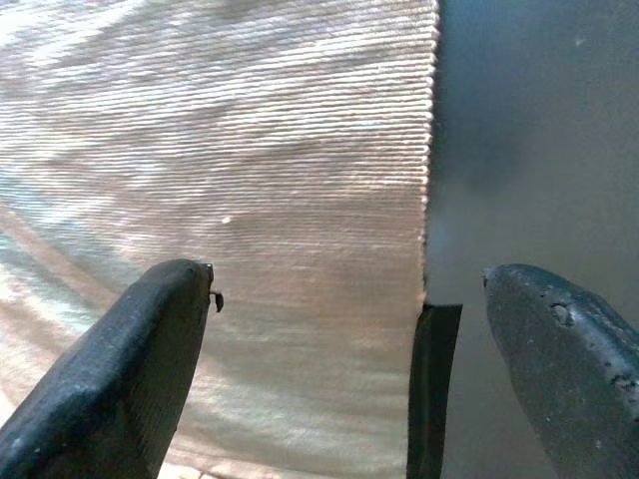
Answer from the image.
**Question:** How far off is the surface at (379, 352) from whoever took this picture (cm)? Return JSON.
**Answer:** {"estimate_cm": 17.2}

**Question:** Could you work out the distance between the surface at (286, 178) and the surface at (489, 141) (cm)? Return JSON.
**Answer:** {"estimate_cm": 6.3}

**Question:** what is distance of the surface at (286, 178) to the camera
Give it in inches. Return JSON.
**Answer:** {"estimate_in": 5.2}

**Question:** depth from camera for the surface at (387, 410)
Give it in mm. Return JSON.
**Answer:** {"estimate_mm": 191}

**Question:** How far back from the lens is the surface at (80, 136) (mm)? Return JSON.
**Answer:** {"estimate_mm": 145}

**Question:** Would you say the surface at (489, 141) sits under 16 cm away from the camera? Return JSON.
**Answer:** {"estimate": true}

